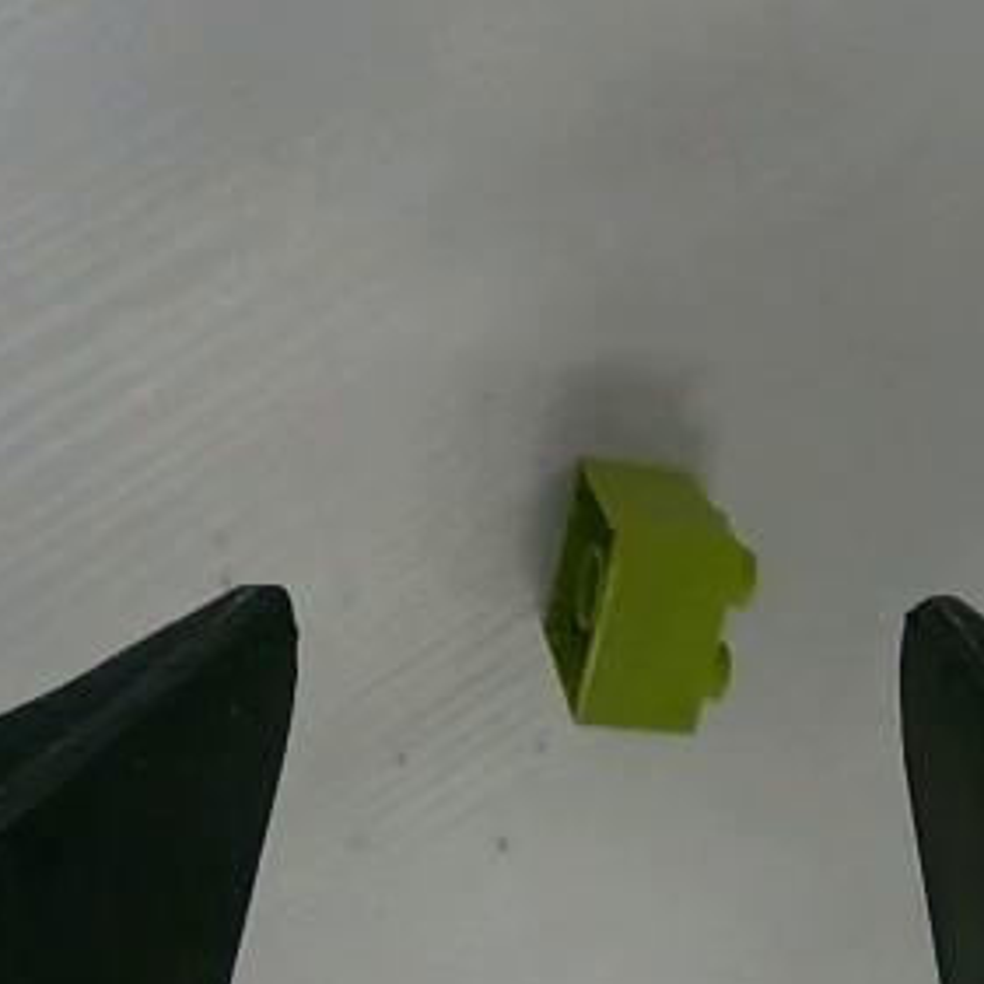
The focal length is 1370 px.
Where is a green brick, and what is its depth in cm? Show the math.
Pixel: (653, 597)
Edges: (622, 726), (678, 469)
Size in pixels = √((678 − 622)² + (726 − 469)²) = 263 px
Actual size ≈ 4.2 cm
Distance from the camera = focal length × actual size / size in pixels = 1370 × 4.2 / 263 = 21.9 cm
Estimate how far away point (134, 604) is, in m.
0.217
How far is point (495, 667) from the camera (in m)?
0.233
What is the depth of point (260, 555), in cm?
21.8
